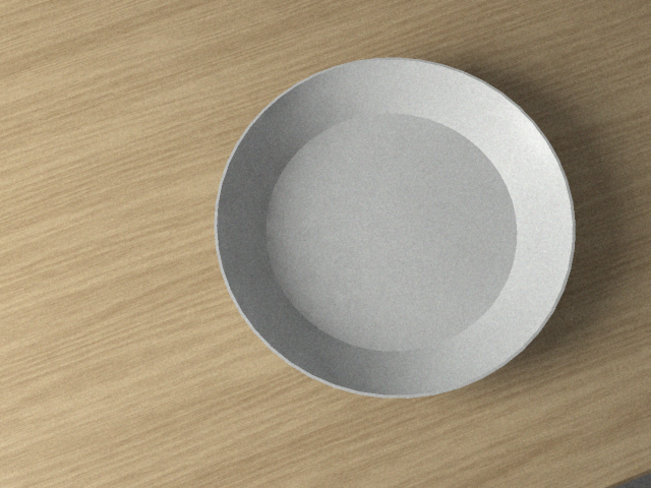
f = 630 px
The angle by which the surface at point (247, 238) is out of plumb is 53 degrees.
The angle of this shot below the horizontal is 73 degrees.
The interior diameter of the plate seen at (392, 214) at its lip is 18 centimetres.
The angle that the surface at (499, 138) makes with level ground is 37 degrees.
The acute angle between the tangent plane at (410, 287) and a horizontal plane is 0 degrees.
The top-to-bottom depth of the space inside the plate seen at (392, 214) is 2 centimetres.
